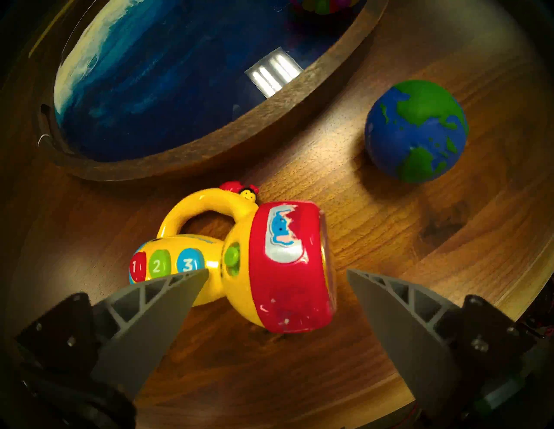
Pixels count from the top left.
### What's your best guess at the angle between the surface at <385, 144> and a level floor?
Around 66 degrees

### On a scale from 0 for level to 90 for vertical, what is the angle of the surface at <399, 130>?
Around 45 degrees

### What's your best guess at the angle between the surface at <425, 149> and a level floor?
Around 34 degrees

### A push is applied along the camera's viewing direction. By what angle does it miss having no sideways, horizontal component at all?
Around 7 degrees

